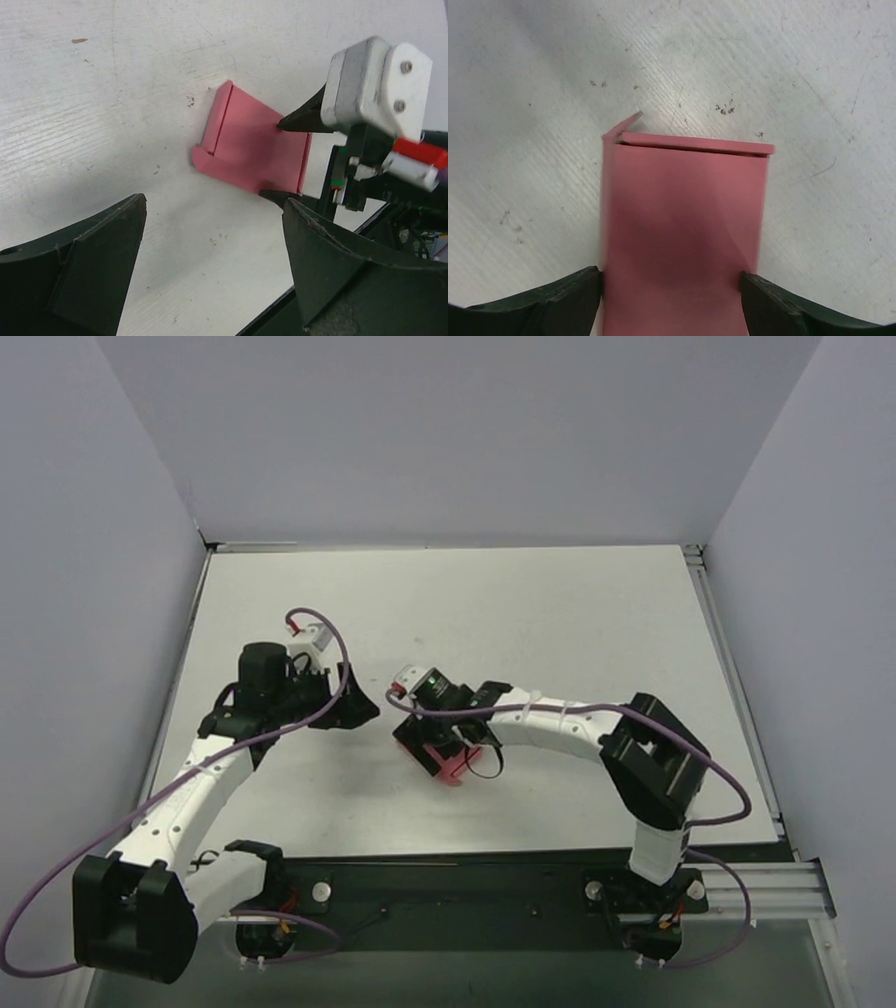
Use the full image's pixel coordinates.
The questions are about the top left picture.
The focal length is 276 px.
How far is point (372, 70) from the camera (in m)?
0.118
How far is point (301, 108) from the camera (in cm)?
27.5
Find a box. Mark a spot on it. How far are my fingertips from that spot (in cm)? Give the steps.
Where the fingertips would meet: pixel (213, 203), depth ≈ 14.9 cm
Box: pixel (248, 143), depth ≈ 29.5 cm
Ahead = object depth - fingertip depth = 29.5 - 14.9 = 14.6 cm
Right of the fingertips ≈ 3.3 cm
Down from the fingertips ≈ -4.6 cm
Straight-line distance = √(ahead² + right² + down²) = √(14.6² + 3.3² + (-4.6)²) = 15.7 cm
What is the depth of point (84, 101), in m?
0.235
